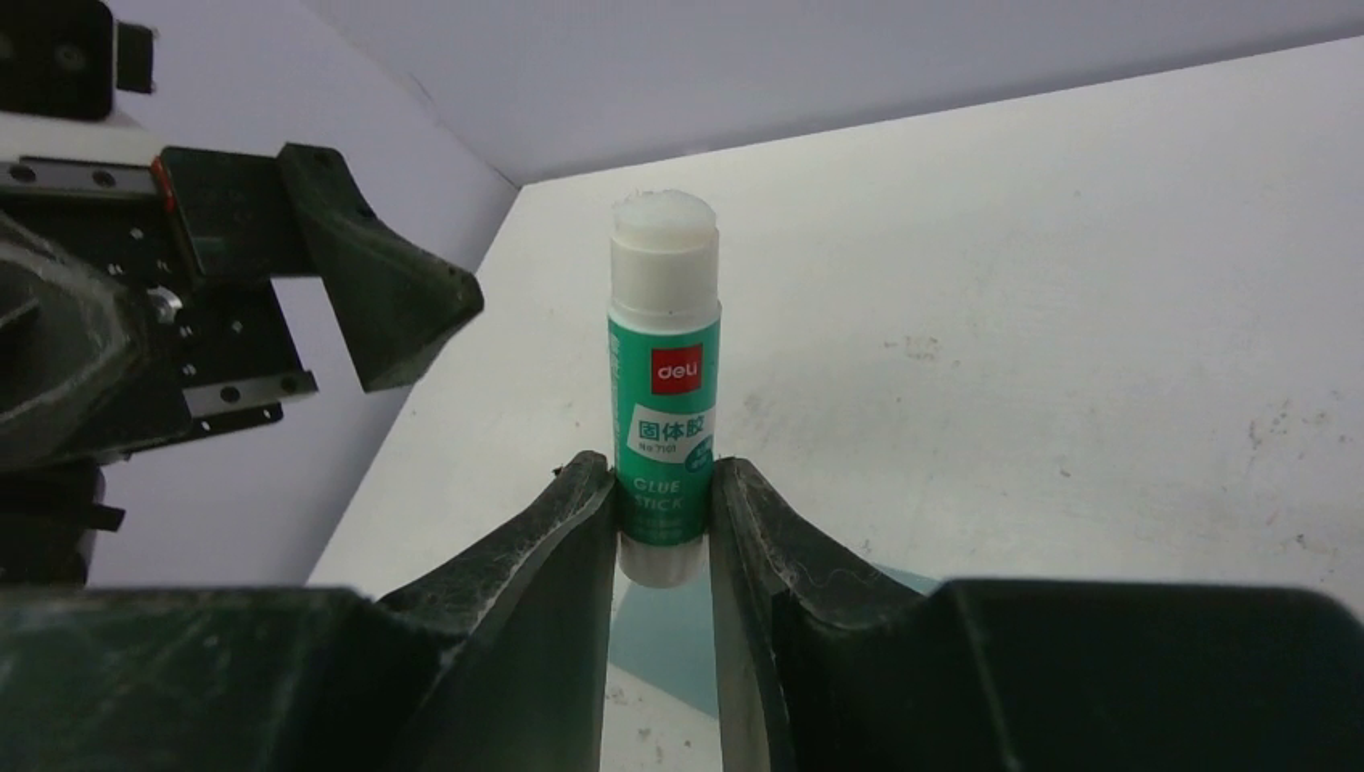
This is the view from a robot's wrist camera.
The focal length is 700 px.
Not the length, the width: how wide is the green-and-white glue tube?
I'd estimate 0.02 meters.
